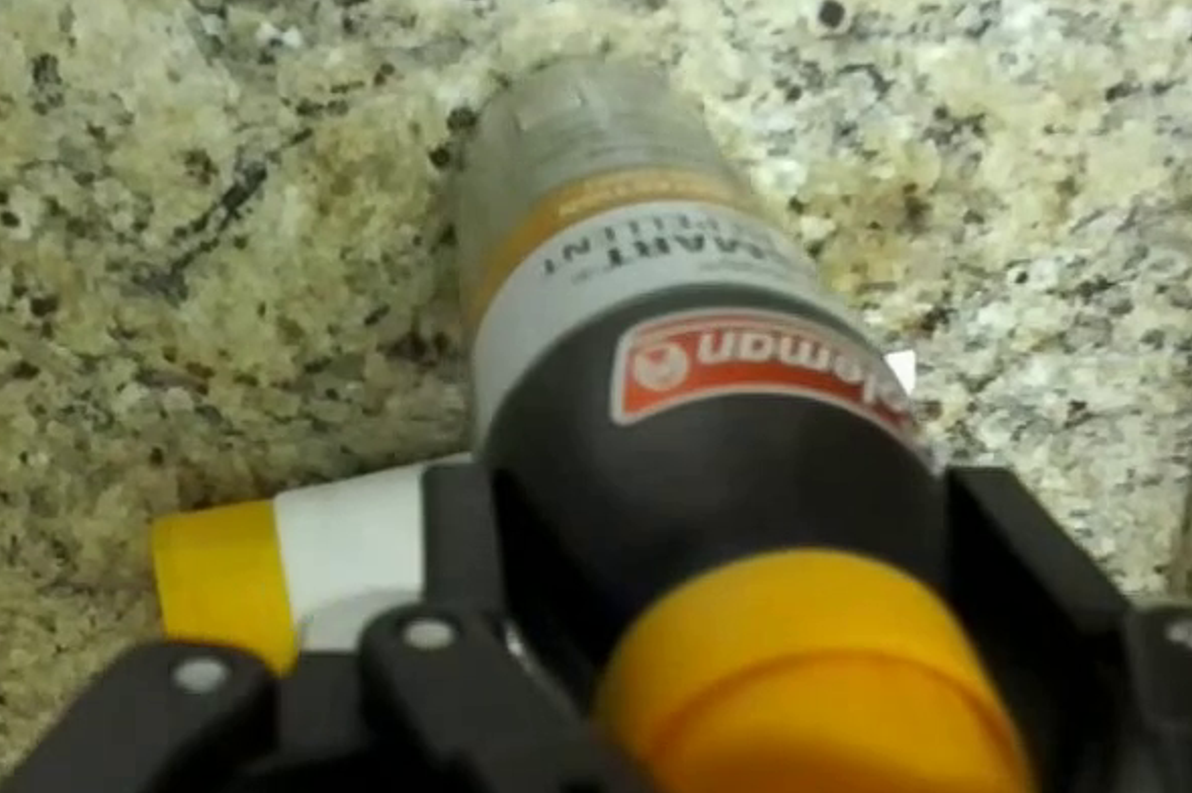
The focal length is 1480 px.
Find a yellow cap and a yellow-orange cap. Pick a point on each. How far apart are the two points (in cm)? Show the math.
Yellow cap: at (221, 581), depth ≈ 29.4 cm
Yellow-orange cap: at (796, 698), depth ≈ 11.8 cm
Gap across the image ≈ 7.5 cm
Depth gap = 29.4 - 11.8 = 17.6 cm
Straight-line distance = √(gap across the image² + depth gap²) = √(7.5² + 17.6²) = 19.1 cm
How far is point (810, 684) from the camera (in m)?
0.118
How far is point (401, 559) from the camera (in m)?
0.296
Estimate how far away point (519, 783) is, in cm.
9.7
